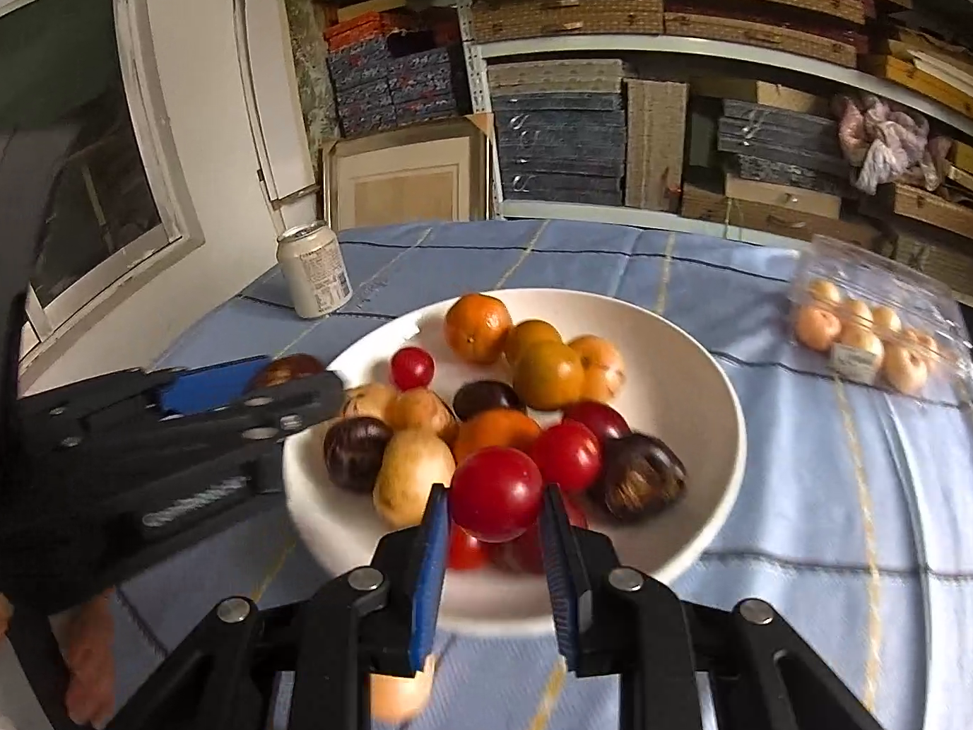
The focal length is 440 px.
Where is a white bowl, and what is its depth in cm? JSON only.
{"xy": [677, 395], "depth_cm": 24.8}
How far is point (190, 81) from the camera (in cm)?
82.1
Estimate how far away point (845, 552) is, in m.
0.162
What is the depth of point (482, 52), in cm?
98.3
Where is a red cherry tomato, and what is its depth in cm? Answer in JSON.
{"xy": [568, 453], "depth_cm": 17.6}
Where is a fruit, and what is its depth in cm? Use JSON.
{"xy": [478, 325], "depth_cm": 28.6}
